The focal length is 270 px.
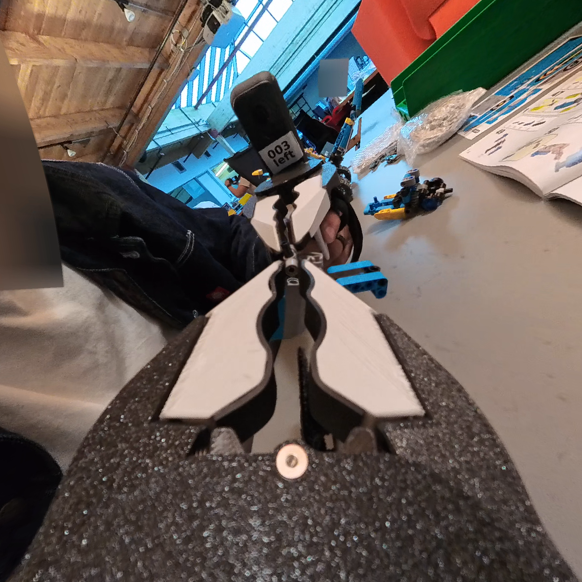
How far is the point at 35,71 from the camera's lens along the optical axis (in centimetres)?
304.5

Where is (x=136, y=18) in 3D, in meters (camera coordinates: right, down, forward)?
(-2.052, -3.620, 3.580)

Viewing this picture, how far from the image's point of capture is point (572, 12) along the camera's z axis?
1.238 ft

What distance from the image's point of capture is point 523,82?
37.0 cm

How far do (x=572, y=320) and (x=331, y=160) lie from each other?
20.64 inches

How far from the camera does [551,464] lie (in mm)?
104

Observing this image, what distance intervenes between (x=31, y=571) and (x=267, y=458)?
39 mm

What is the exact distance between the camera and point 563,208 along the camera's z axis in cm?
18.3

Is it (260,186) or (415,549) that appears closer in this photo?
(415,549)

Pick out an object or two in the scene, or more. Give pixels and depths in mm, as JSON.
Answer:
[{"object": "blue beam", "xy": [358, 277], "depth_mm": 161}]

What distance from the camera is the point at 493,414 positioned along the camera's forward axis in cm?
12.8

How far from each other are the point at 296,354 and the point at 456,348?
6.22 inches

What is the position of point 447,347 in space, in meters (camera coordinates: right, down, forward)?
(0.100, 0.036, 0.170)

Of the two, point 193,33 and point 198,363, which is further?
point 193,33

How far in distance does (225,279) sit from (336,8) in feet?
21.92

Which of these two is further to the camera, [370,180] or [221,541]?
[370,180]

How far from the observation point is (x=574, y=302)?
13.8 cm

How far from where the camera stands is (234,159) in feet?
4.36
